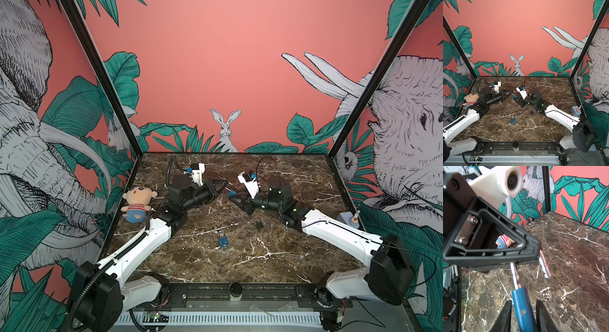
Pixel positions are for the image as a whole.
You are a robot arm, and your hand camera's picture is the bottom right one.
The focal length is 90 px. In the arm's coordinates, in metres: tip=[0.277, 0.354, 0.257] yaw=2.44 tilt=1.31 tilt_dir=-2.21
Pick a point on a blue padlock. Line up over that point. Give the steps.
Blue padlock: at (524, 309)
Spot straight below the gripper: (521, 305)
Gap right in the picture ≈ 0.006 m
Gap up in the picture ≈ -0.010 m
Picture right, in the arm's axes = (cos(yaw), sin(yaw)) = (cos(2.44), sin(2.44)) = (-0.764, 0.645)
Picture up, in the arm's axes = (-sin(yaw), cos(yaw)) = (-0.645, -0.764)
Move = gap right × picture right + gap up × picture up = 0.006 × (-0.764, 0.645) + (-0.010) × (-0.645, -0.764) = (0.002, 0.012) m
New position = tip + move = (0.277, 0.354) + (0.002, 0.012) = (0.279, 0.366) m
Distance to move = √(0.002² + 0.012²) = 0.012 m
Lined up to begin with (within 0.02 m)? 0.012 < 0.02, so yes
